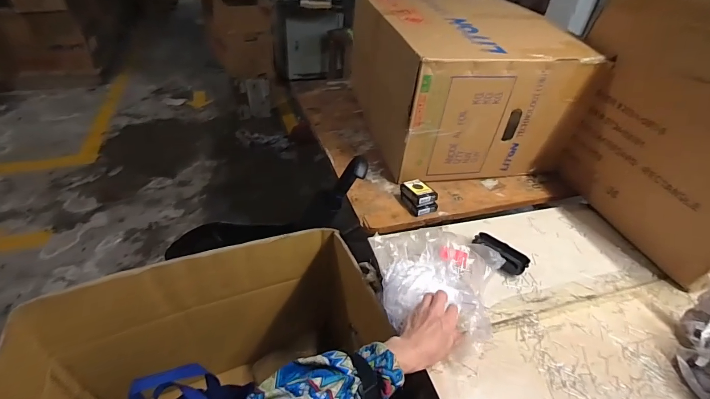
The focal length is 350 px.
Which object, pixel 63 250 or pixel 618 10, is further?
pixel 63 250

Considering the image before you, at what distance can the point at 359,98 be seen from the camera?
114.1 centimetres

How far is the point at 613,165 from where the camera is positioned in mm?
793

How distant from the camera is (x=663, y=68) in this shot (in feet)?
2.197

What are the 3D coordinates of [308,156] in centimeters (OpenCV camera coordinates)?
(-29.0, -26.5, 217.6)

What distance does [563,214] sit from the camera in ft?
2.722

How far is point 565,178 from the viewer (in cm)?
91.3

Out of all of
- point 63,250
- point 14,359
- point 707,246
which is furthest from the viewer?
point 63,250

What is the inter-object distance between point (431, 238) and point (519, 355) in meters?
0.237

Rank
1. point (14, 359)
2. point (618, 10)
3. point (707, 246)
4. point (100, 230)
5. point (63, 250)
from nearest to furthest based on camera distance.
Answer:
1. point (14, 359)
2. point (707, 246)
3. point (618, 10)
4. point (63, 250)
5. point (100, 230)

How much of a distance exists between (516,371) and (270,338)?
24.18 inches

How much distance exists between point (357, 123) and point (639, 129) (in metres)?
0.713

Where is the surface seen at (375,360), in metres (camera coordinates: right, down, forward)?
(0.025, 0.202, 0.438)

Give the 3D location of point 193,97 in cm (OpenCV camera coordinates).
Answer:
(-112.6, -70.8, 243.2)

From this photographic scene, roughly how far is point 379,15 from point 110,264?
1345 mm

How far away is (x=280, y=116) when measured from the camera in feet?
8.144

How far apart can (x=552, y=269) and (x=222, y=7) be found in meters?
2.209

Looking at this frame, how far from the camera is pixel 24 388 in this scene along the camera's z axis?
563mm

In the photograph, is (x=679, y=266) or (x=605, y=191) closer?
(x=679, y=266)

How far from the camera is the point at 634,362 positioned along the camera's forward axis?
560mm

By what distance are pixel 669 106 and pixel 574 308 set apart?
429mm

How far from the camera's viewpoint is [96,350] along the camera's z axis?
67.9 centimetres
